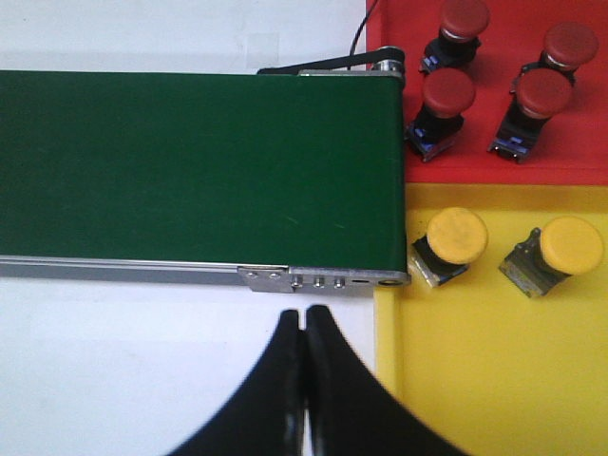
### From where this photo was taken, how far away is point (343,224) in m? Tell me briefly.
That's 0.312 metres.

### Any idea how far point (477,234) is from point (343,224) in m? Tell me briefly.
Straight line: 0.085 metres.

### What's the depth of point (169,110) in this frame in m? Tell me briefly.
0.348 metres from the camera.

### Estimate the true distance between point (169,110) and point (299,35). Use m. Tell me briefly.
The distance is about 0.173 metres.

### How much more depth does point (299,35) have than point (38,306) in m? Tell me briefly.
Something like 0.081 metres.

